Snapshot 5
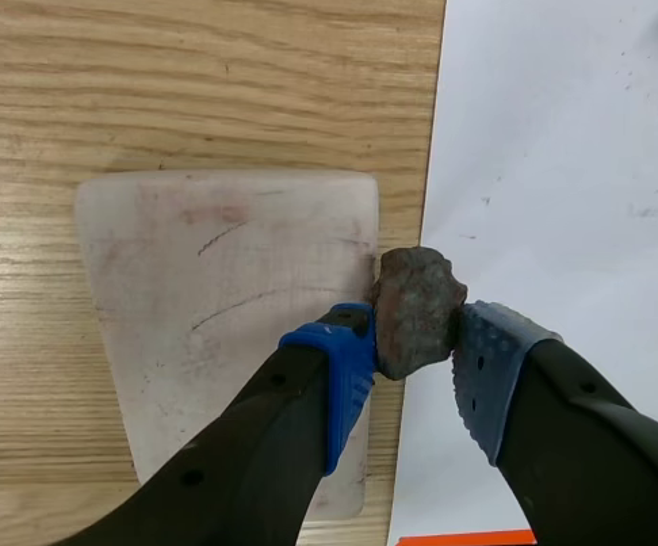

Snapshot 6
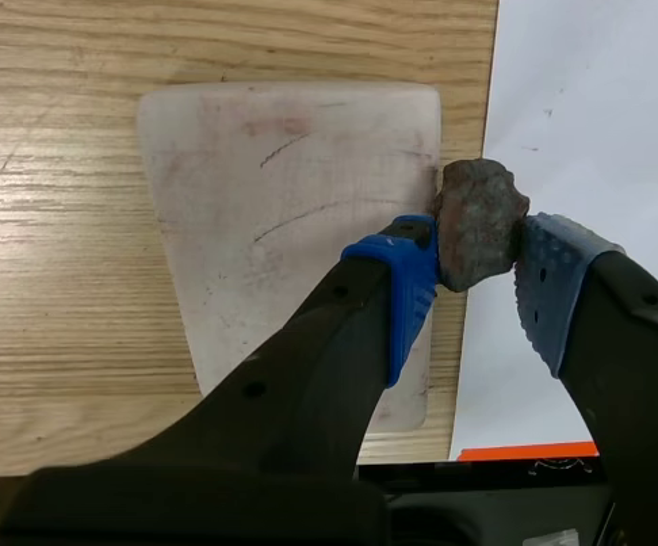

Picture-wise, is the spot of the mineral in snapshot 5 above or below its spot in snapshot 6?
Below.
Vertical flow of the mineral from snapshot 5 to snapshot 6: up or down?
Up.
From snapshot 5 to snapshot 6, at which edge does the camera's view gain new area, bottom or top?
Bottom.
